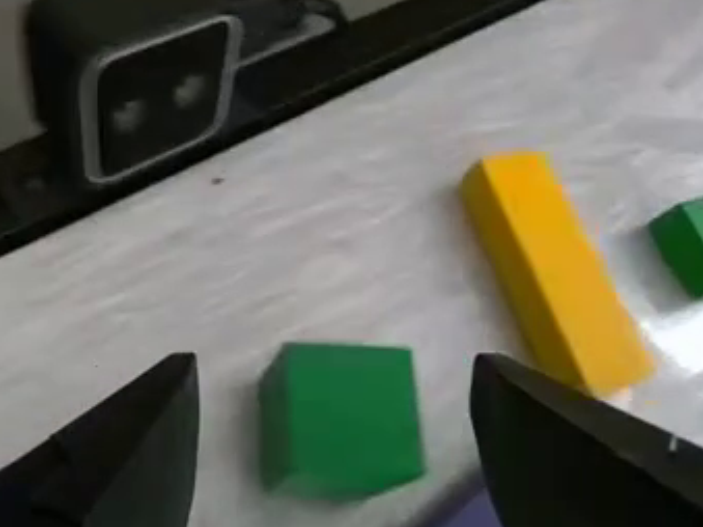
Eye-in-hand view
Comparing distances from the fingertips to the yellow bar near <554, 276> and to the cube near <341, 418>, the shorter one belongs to the cube.
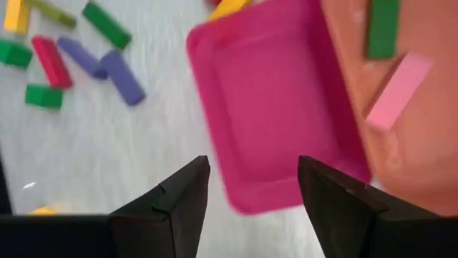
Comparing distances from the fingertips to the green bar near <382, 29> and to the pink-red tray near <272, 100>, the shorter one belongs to the pink-red tray.
